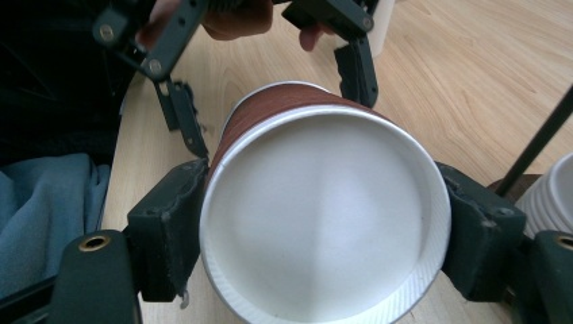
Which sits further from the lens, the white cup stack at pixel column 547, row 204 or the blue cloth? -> The blue cloth
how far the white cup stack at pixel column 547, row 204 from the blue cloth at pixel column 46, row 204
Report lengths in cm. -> ~32.0 centimeters
